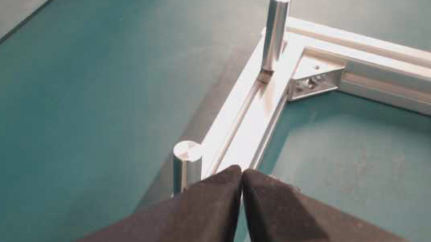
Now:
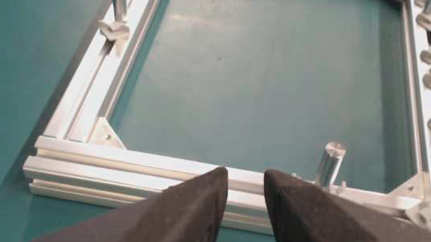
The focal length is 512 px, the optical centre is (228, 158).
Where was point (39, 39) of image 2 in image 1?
[49, 226]
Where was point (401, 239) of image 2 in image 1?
on the gripper
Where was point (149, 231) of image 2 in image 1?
on the gripper
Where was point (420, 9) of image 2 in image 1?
out of view
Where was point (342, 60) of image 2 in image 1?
out of view
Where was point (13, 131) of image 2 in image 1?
out of view
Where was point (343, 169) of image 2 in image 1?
out of view
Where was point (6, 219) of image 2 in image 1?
out of view
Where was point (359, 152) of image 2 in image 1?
out of view
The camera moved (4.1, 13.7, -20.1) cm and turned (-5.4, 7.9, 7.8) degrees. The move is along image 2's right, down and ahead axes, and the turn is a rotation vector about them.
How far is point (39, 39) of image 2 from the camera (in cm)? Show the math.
Match in image 1: (49, 226)
Lens distortion: small
Without the rotation = (49, 226) rotated by (5.4, -7.9, -7.8) degrees = (-24, 210)
Shift in y = 210 - 39 = 171 px
Pixels from centre = 210 - 158 = 52 px
Depth = (focal length * move down - pixels from centre * move ahead) / shift = (512 * 13.7 - 52 * (-20.1)) / 171 = (7014.4 - (-1045.2)) / 171 = 8059.6 / 171 = 47.1 cm
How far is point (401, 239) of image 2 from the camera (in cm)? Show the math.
Match in image 1: it moves with the camera, so can't triangulate
Estimated depth ≈ 8.2 cm
